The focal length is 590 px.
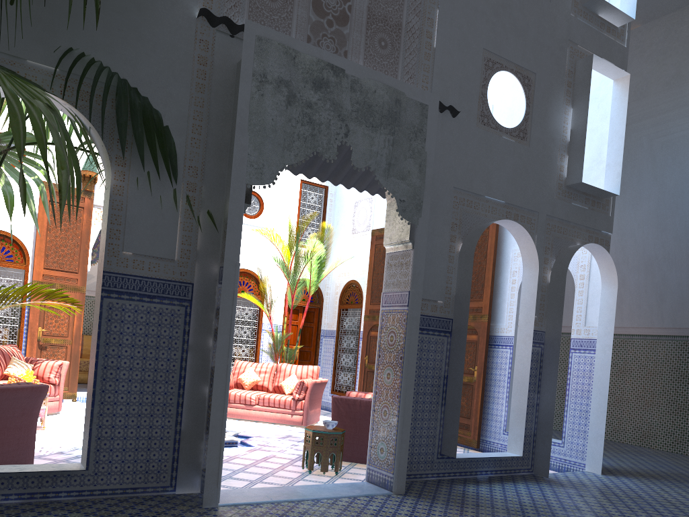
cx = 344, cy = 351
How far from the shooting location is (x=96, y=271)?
30.4ft

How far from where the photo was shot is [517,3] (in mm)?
4228

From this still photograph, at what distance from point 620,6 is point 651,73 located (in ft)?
9.27

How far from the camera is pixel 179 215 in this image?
3.03 m

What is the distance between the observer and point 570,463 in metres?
5.12

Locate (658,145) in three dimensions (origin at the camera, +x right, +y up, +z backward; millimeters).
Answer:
(3759, 2465, -7057)

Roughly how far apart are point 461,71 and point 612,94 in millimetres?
1681

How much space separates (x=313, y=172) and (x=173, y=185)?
140 cm

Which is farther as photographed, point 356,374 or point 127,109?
point 356,374

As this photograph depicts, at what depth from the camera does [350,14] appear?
3.51 metres

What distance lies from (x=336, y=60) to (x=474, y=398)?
148 inches

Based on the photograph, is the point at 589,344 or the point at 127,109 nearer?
the point at 127,109

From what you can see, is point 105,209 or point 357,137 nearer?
point 105,209

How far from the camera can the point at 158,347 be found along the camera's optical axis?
3.00 m

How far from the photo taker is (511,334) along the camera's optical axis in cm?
579

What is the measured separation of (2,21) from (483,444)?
508cm

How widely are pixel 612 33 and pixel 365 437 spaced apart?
3.87 metres

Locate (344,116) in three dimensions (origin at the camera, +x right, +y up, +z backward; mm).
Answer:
(2, 1275, -3193)

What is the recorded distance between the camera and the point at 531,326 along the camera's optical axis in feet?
14.1

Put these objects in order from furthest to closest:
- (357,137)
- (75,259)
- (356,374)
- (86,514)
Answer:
1. (356,374)
2. (75,259)
3. (357,137)
4. (86,514)

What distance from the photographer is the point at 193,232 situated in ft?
10.1

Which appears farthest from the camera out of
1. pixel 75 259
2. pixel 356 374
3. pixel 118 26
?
pixel 356 374

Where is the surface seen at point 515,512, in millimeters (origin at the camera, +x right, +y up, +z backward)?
(961, -906, -3319)
